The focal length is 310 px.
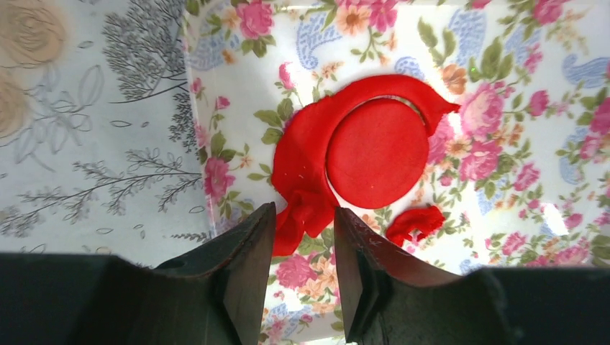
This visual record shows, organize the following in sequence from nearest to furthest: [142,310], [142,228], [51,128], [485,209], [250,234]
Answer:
[142,310], [250,234], [51,128], [142,228], [485,209]

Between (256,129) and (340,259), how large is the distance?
0.084 metres

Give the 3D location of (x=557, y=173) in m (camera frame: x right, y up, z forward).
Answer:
(0.174, 0.002, 0.212)

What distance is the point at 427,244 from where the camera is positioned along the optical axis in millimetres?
214

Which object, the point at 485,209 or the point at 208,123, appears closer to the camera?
the point at 208,123

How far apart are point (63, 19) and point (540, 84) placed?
25.5cm

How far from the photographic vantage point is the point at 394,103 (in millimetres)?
169

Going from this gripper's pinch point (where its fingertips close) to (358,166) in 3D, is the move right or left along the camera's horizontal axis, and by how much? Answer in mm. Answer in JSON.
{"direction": "right", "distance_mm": 32}

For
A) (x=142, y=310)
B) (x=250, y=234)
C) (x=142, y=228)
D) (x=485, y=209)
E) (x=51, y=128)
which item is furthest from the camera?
(x=485, y=209)

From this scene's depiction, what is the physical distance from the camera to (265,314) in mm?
212

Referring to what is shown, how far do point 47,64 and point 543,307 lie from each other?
0.626 feet

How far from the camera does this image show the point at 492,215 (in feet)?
0.704

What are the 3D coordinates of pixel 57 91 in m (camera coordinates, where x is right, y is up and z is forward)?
(-0.118, 0.040, 0.145)

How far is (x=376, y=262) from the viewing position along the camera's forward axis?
0.263 feet

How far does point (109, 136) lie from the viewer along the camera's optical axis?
155 mm

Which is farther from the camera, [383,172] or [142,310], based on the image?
[383,172]

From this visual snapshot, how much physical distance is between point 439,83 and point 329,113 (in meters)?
0.066

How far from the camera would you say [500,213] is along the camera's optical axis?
215mm

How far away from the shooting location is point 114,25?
0.459 ft

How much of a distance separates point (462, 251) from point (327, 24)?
180 mm

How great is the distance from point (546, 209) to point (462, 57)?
135 mm

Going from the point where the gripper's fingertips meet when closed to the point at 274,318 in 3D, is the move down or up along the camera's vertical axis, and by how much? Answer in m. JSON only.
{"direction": "down", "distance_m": 0.081}

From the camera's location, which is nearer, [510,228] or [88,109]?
[88,109]

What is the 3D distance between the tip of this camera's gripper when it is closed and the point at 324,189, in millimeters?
34

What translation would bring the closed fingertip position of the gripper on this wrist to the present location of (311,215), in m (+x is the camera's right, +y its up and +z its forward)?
(0.005, -0.005, 0.035)

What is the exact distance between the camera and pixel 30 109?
0.145m

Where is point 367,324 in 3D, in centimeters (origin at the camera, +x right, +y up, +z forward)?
(1.4, -3.4, 7.0)
